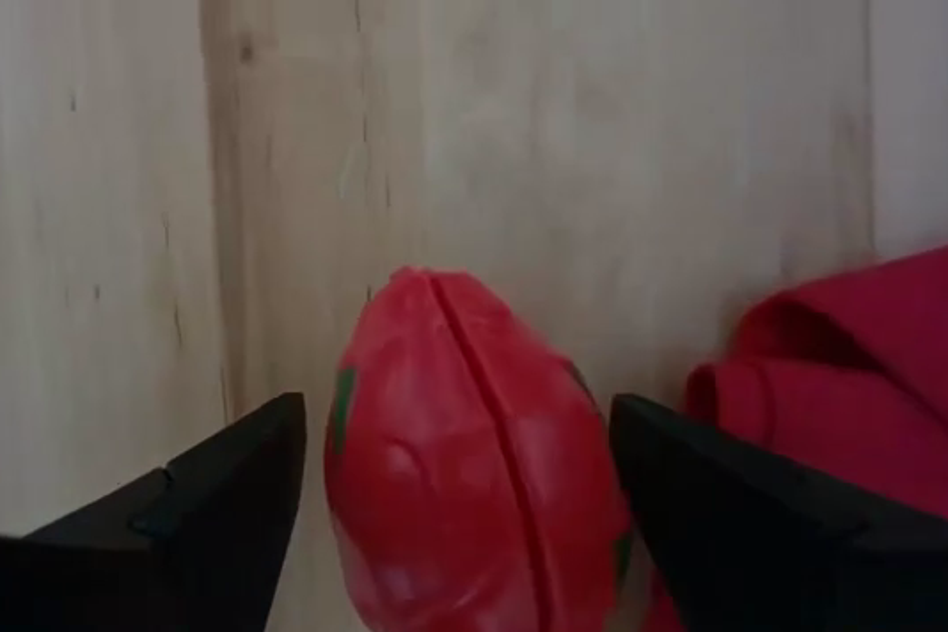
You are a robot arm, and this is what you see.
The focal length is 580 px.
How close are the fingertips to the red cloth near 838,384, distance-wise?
68mm.
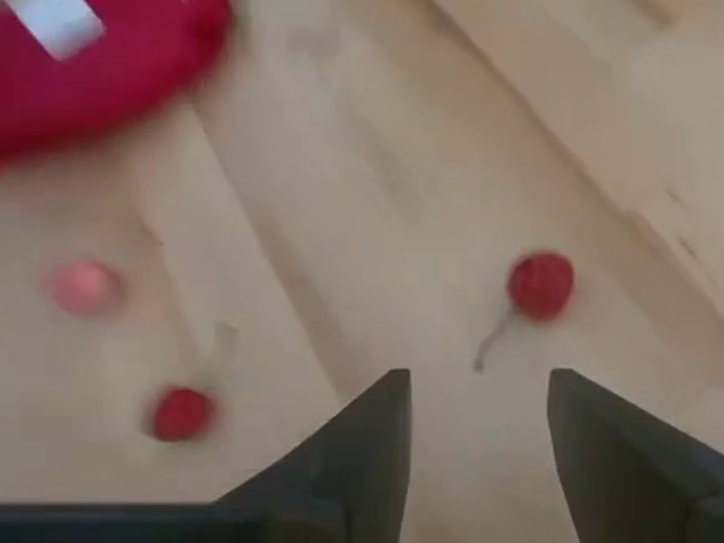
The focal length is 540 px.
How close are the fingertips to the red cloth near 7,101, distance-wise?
304mm.
